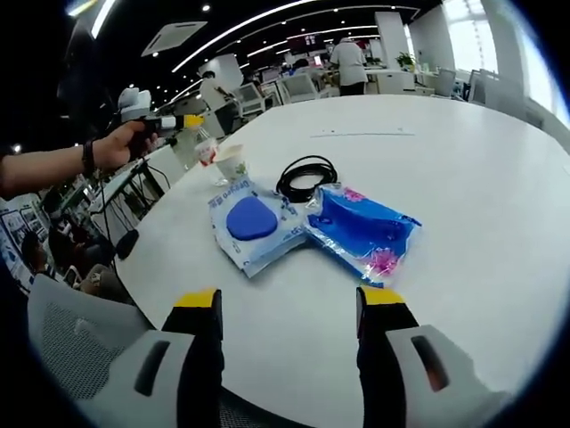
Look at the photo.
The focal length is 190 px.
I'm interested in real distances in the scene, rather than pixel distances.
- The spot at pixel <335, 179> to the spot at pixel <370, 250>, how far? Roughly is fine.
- 6 inches
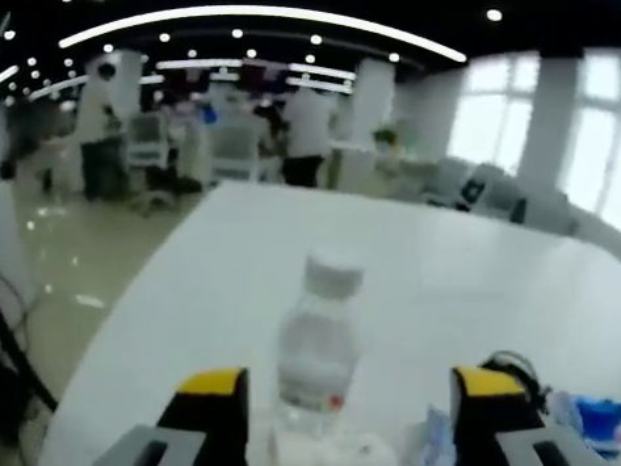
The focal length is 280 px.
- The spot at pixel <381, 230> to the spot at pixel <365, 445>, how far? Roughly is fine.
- 23 inches
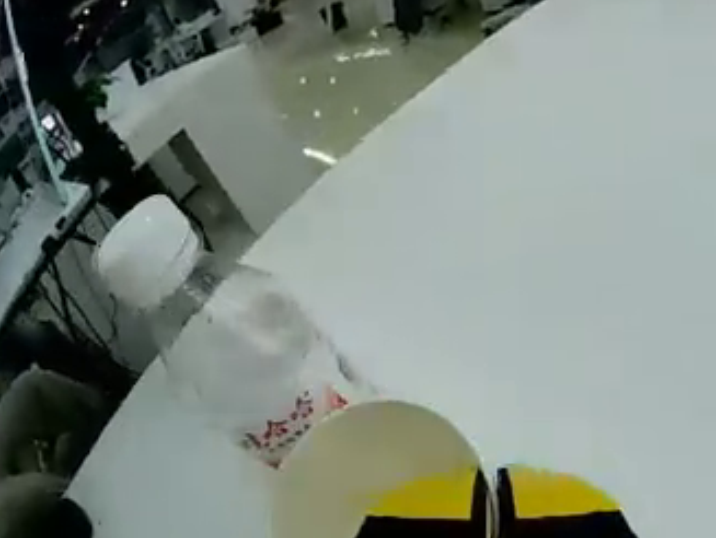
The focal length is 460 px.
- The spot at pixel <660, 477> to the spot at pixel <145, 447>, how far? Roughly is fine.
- 14 inches
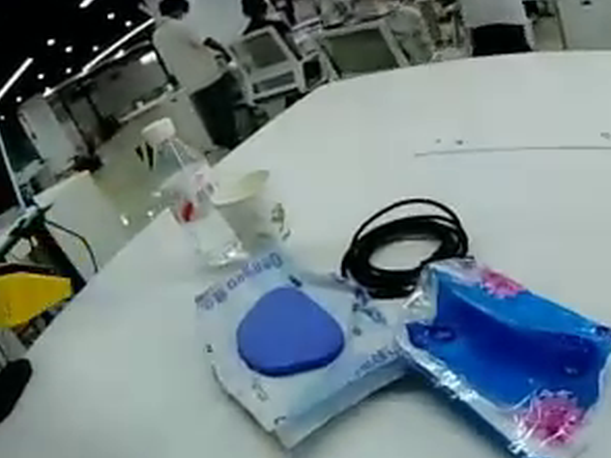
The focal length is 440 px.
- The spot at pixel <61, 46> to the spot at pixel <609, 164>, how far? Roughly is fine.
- 266 inches
